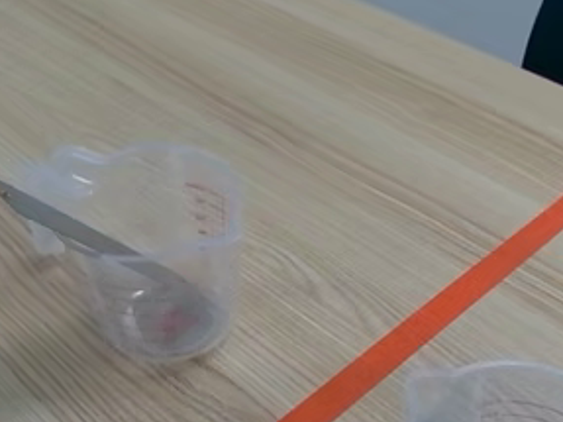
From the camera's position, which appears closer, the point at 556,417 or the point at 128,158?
the point at 556,417

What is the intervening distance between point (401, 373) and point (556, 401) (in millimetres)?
122

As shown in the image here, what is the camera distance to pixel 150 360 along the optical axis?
41.4cm

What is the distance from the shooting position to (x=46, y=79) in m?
0.66

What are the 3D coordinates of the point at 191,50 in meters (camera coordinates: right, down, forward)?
(-0.076, -0.137, 0.698)

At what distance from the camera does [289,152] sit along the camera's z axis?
22.50 inches

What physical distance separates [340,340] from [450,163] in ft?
0.62

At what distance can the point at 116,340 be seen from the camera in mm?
412

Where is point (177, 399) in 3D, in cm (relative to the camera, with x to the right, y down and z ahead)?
(-5.4, 9.8, 39.9)

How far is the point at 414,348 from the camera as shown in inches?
16.50

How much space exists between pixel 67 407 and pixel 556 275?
29.2cm

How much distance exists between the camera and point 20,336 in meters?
0.44

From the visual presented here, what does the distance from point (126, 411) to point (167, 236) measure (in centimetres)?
10.4

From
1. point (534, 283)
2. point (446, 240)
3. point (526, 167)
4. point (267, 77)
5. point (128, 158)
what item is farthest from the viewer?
point (267, 77)

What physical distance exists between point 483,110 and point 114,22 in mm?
348

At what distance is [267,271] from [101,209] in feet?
0.35

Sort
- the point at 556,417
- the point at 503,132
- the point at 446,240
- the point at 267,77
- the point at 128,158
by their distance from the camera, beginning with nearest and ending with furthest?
the point at 556,417
the point at 128,158
the point at 446,240
the point at 503,132
the point at 267,77

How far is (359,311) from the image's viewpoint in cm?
44.4

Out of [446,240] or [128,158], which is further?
[446,240]

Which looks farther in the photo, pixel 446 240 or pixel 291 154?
pixel 291 154

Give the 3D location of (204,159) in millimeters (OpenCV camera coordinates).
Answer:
(-39, -26, 417)

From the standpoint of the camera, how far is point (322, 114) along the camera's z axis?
0.61m

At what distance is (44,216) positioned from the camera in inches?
14.33
